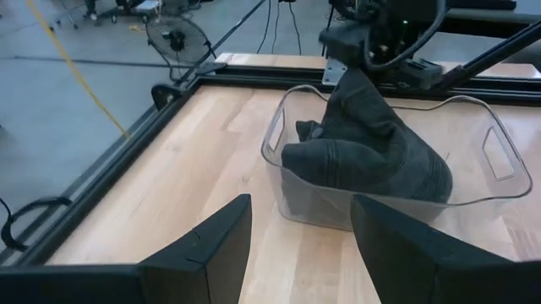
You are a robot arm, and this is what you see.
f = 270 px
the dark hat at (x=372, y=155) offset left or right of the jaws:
9.3 cm to the right
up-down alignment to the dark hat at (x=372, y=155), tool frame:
4.3 cm down
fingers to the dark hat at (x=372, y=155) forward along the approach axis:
17.2 cm
